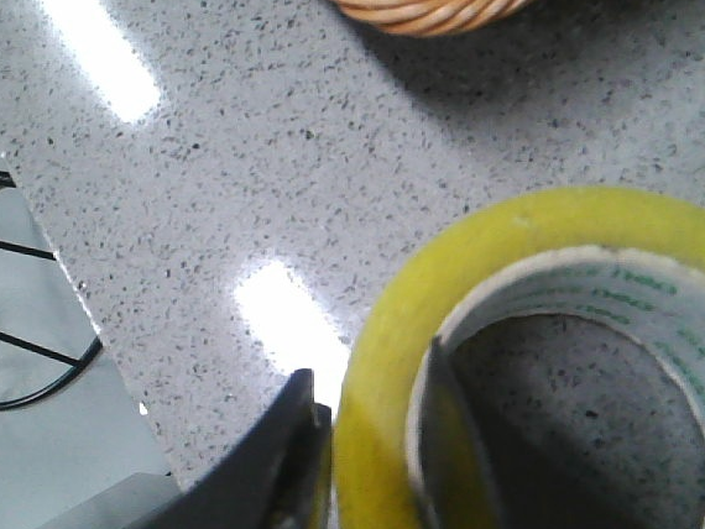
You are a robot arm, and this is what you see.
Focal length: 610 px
<question>How far does the camera sit from point (x=240, y=347)? Answer in a sentence.</question>
<answer>It's roughly 0.197 m from the lens.</answer>
<question>How far does the camera sit from point (x=196, y=10)? Answer in a sentence.</question>
<answer>It's roughly 0.232 m from the lens.</answer>
<question>How far does the camera sit from point (x=580, y=94)? Answer in a sentence.</question>
<answer>It's roughly 0.195 m from the lens.</answer>
<question>How far does the camera sit from point (x=48, y=160)? Answer in a sentence.</question>
<answer>It's roughly 0.229 m from the lens.</answer>
<question>How far does the camera sit from point (x=42, y=77)? Answer in a sentence.</question>
<answer>It's roughly 0.239 m from the lens.</answer>
